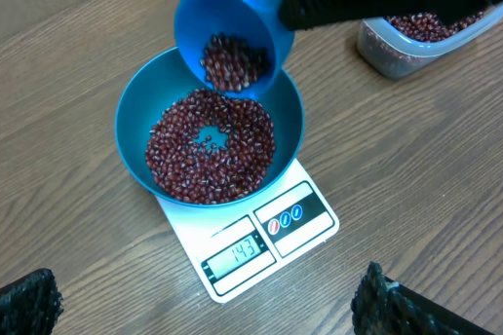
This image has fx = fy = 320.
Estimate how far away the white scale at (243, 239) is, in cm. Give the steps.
Physical size ≈ 15.2 cm
Edge pixels: (186, 253), (313, 183)
Size in the image = √((313 - 186)² + (253 - 183)²) = 145 px
Depth = focal length · physical size / size in the image = 320 · 15.2 / 145 = 33.5 cm
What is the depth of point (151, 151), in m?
0.321
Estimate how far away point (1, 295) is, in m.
0.074
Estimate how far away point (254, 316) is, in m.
0.312
